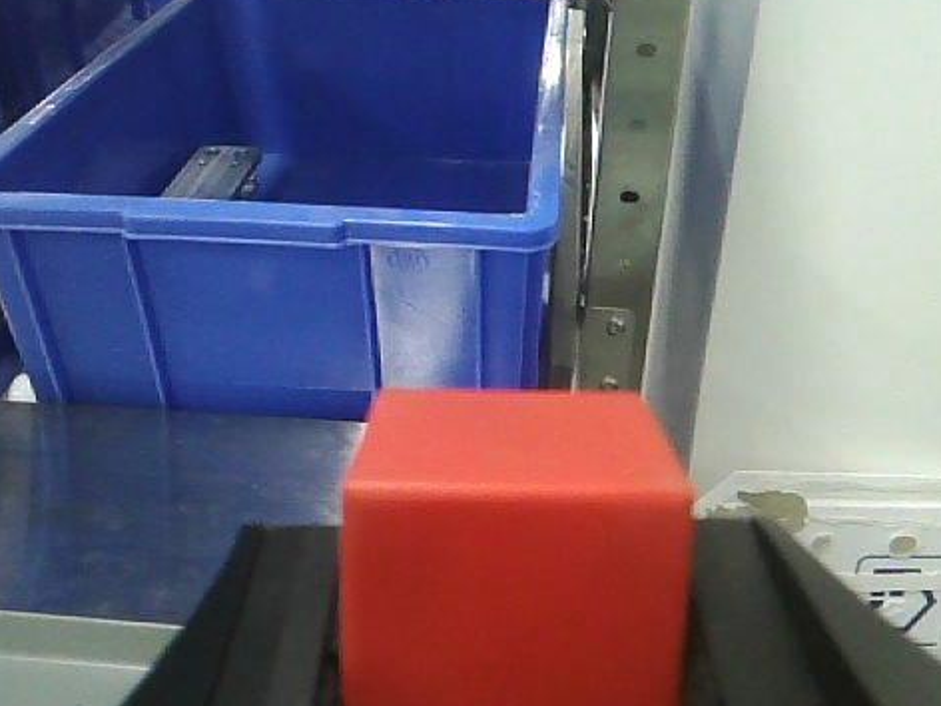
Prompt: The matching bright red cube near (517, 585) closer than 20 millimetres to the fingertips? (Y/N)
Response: N

